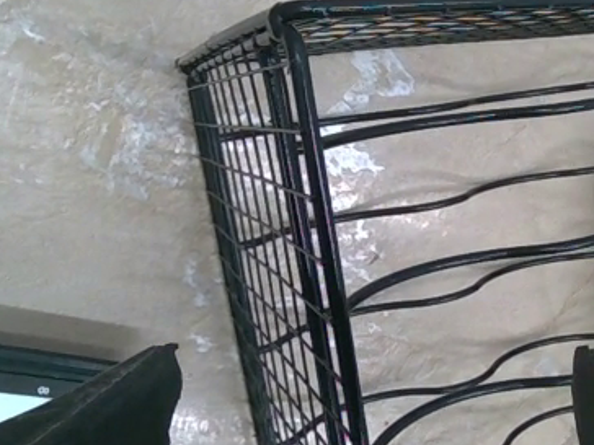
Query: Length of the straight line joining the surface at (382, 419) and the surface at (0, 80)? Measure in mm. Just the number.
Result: 204
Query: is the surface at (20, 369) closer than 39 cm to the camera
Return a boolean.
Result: true
